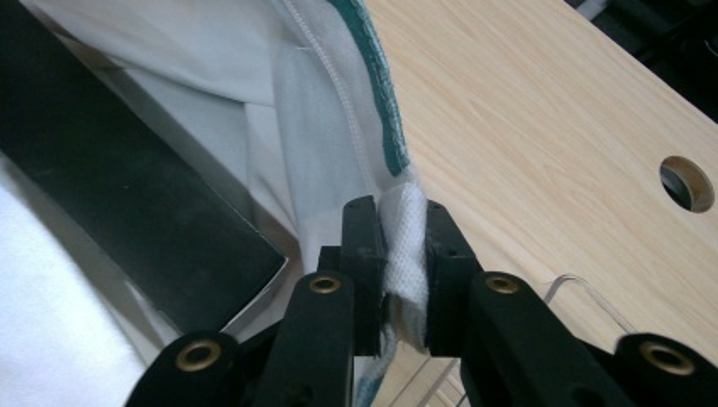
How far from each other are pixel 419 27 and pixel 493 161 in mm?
126

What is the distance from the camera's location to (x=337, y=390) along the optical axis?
0.156 ft

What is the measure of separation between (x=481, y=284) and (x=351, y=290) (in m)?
0.025

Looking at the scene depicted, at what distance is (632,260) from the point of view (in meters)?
0.257

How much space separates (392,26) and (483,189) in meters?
0.148

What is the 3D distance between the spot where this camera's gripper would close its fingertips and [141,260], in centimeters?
10.0

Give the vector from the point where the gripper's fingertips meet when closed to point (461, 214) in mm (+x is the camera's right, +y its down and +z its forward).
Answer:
(59, 1, 131)

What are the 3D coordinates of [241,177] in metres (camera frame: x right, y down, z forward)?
(-0.070, -0.016, 0.221)

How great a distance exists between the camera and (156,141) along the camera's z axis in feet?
0.526

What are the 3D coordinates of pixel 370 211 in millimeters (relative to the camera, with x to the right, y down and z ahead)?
(3, 2, 95)

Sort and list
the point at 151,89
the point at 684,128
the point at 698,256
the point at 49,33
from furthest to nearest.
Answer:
the point at 684,128, the point at 698,256, the point at 151,89, the point at 49,33

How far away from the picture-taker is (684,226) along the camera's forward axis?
0.277m

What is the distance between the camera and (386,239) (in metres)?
0.087

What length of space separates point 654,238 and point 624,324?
75 mm

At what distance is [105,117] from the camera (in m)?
0.160

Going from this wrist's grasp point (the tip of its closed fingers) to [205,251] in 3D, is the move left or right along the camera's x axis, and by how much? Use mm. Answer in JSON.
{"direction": "left", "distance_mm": 71}

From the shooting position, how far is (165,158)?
6.24 inches

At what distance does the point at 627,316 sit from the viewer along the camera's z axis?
24.1cm

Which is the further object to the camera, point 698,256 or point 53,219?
point 698,256

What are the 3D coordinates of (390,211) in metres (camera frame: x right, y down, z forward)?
(0.008, 0.002, 0.092)

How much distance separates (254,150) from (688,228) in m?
0.320

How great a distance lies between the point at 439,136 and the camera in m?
0.262

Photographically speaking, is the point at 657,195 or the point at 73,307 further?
the point at 657,195

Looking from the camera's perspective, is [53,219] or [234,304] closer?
[234,304]

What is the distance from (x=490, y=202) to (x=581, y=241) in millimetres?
71

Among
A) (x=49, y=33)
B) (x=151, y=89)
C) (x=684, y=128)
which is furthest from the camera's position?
(x=684, y=128)

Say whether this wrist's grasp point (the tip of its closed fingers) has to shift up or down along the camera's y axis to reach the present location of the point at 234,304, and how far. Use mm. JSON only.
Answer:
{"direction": "down", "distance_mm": 33}
